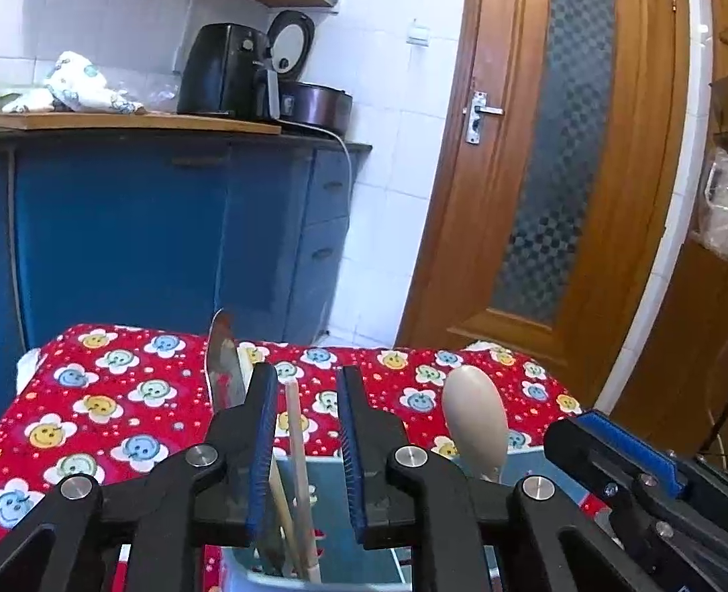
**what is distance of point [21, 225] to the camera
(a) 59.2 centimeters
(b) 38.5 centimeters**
(b)

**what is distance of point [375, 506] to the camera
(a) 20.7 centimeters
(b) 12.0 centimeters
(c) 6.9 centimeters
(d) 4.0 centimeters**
(c)

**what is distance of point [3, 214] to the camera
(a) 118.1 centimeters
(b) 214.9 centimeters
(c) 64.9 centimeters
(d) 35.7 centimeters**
(d)

